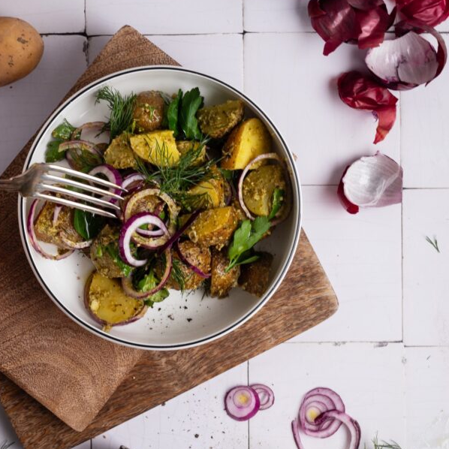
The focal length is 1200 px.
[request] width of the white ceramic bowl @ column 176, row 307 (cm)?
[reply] 17.7
